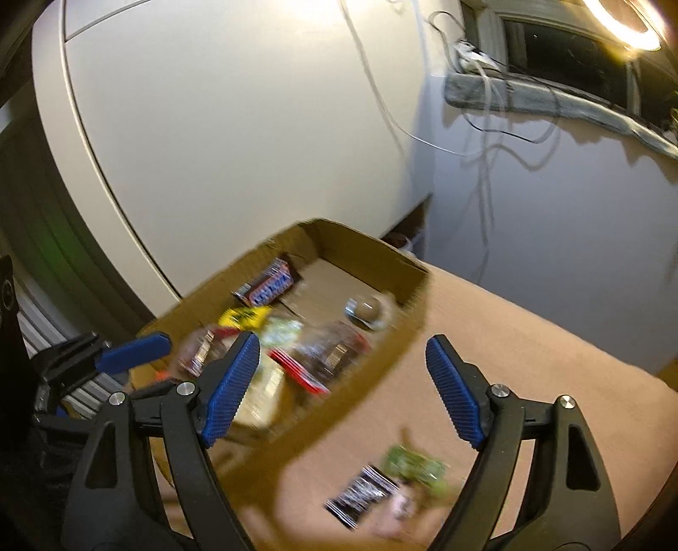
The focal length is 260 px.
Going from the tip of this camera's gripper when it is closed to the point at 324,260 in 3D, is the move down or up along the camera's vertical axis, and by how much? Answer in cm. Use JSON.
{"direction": "up", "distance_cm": 4.6}

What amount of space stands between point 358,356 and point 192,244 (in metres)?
0.231

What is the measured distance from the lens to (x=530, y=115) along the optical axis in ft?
1.158

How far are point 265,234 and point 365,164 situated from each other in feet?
0.735

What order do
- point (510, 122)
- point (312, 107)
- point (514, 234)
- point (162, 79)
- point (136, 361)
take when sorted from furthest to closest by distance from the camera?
1. point (514, 234)
2. point (510, 122)
3. point (312, 107)
4. point (162, 79)
5. point (136, 361)

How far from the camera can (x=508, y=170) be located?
46.9cm

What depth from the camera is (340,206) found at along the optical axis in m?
0.441

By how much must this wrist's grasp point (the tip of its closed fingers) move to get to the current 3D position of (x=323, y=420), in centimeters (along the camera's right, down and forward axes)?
(-1.3, 7.7, 4.0)

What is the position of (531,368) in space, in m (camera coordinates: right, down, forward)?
(0.170, 0.090, 0.172)

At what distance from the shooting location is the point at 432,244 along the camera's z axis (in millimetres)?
787

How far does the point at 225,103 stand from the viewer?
9.19 inches

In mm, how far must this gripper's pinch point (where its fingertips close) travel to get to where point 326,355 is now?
54

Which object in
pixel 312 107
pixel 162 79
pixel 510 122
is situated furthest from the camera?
pixel 510 122

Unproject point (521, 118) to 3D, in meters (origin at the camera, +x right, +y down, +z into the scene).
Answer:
(0.372, -0.306, 0.373)

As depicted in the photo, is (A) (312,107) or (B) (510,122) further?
(B) (510,122)

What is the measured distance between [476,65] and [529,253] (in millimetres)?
468

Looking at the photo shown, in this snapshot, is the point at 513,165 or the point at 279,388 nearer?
the point at 279,388

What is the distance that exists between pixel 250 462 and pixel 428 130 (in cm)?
67.5

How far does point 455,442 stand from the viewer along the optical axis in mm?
150

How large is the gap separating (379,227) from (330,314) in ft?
1.087

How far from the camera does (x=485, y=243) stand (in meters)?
0.631

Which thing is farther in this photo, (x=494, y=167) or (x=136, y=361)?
(x=494, y=167)

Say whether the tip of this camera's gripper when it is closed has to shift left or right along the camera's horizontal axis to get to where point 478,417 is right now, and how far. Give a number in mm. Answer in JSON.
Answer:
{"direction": "right", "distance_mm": 40}

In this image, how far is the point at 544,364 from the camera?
0.557ft

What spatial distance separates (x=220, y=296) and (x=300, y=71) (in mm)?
306

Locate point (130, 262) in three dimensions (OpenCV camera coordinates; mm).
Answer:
(-228, -5, 216)

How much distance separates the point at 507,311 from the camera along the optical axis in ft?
0.723
